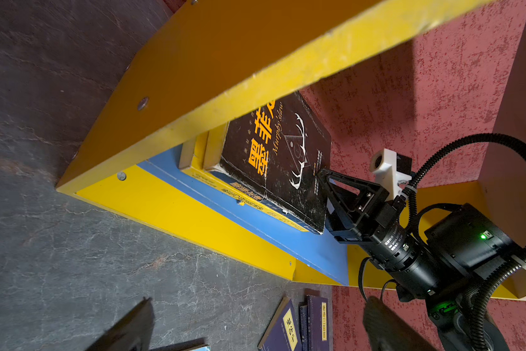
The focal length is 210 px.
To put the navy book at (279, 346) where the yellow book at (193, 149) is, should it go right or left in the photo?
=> left
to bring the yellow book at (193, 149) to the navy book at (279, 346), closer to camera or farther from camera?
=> farther
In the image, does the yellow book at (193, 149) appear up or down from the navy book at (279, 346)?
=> up
